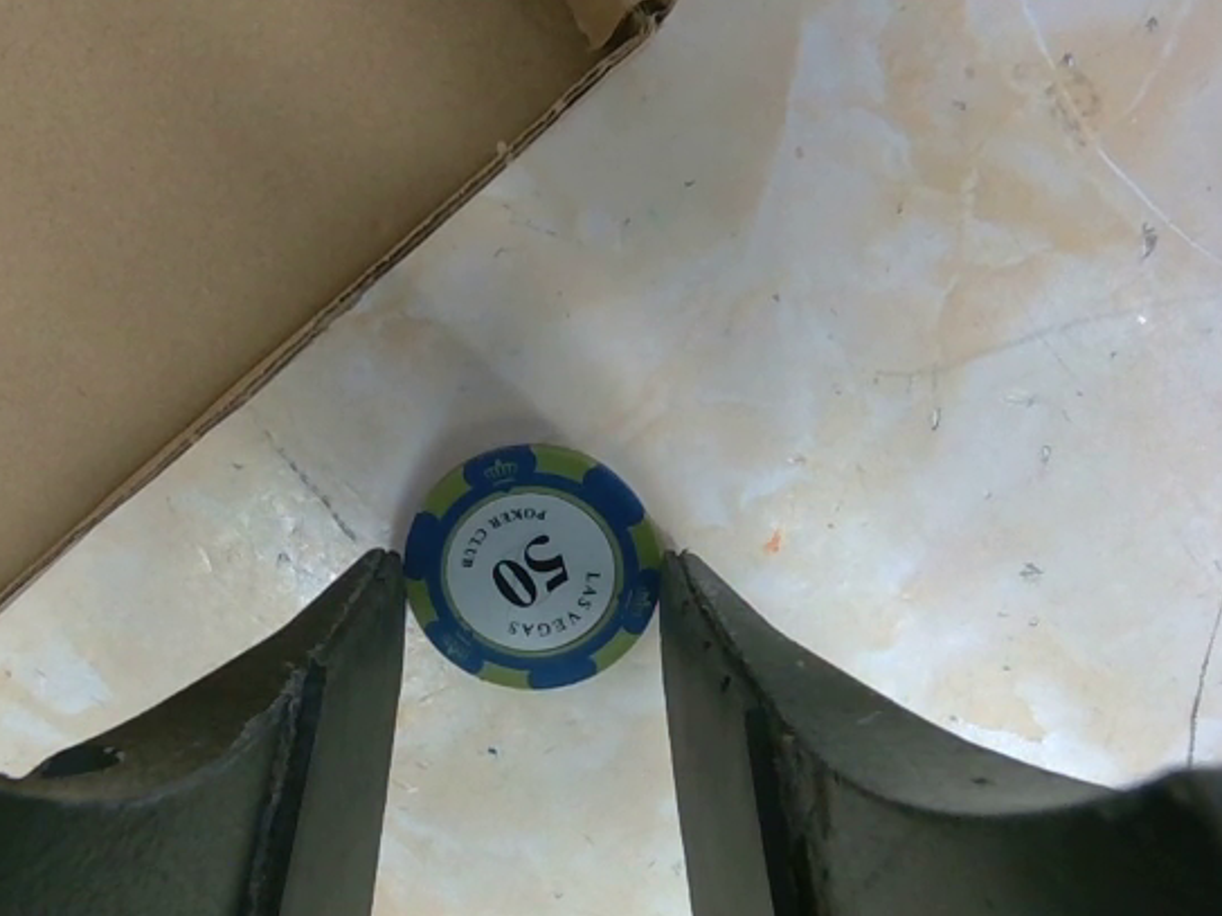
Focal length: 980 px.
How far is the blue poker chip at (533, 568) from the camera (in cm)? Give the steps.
Physical size ≈ 3.8 cm
Edges: (533, 444), (533, 687)
Size in pixels = 687 - 444 = 243 px
Distance from the camera = focal length × physical size / size in pixels = 980 × 3.8 / 243 = 15.3 cm
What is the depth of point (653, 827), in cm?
16.7
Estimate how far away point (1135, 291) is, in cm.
13.5
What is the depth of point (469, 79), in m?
0.131
